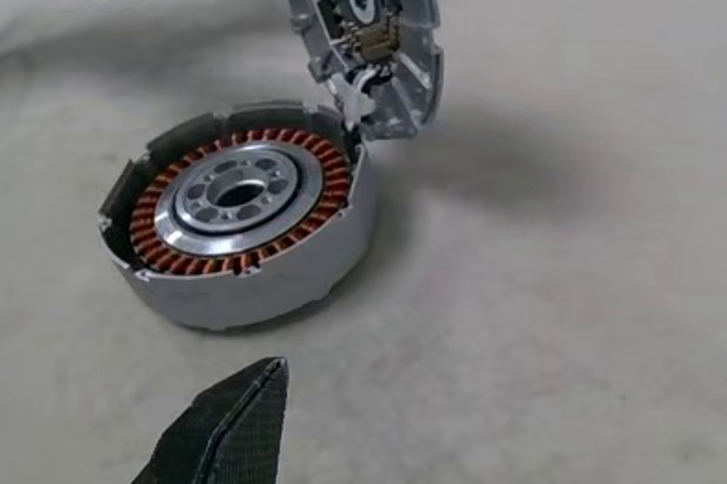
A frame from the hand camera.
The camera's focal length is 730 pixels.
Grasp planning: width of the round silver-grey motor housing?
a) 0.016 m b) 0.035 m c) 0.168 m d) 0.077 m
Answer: d)
